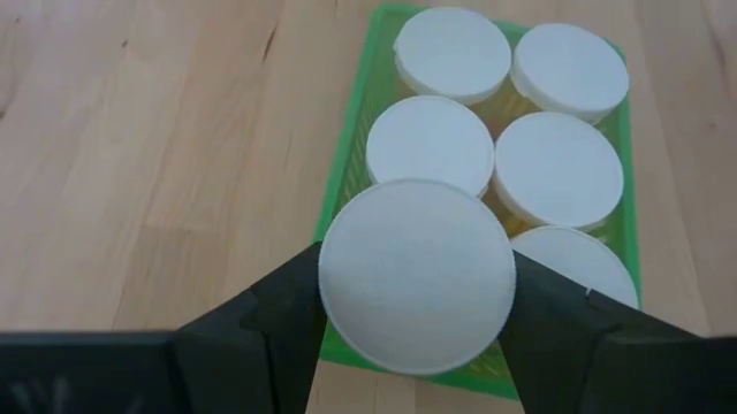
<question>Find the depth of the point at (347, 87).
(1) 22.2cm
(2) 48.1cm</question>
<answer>1</answer>
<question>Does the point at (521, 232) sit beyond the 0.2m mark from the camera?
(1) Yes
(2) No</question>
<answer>2</answer>
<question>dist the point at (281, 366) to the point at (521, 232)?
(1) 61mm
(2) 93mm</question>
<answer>2</answer>
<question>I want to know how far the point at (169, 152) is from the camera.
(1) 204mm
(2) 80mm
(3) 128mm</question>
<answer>1</answer>
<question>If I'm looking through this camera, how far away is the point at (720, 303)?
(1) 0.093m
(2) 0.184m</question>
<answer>2</answer>
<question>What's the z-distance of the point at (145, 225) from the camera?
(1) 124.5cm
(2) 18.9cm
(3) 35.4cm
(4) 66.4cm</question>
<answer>2</answer>
